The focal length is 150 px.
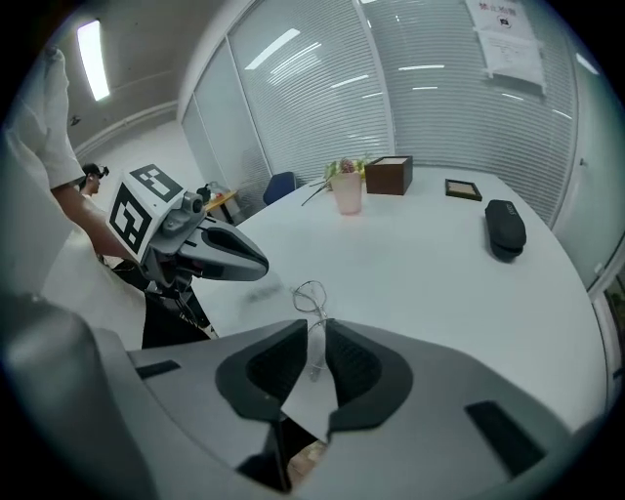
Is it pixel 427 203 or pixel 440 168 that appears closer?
pixel 427 203

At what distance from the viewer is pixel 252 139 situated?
1.191 meters

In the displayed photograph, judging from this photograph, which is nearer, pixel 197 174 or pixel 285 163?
pixel 285 163

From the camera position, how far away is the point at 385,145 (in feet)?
2.275

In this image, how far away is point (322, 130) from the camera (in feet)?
2.726

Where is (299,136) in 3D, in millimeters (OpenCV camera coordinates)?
(-116, -835, 942)

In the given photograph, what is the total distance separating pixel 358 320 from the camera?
6.54 inches

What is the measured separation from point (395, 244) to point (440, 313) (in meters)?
0.144

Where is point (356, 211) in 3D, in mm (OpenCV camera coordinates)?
(110, -98, 375)

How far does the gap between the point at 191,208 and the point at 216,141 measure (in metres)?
2.276

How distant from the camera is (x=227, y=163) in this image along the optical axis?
1.671m

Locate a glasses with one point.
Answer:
[311, 299]

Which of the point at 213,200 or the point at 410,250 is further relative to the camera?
the point at 213,200

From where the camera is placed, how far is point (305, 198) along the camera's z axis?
0.600 metres

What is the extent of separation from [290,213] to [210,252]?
39.2 cm

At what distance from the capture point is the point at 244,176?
1.621m

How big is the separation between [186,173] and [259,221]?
10.286 ft

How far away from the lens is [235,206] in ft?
7.354
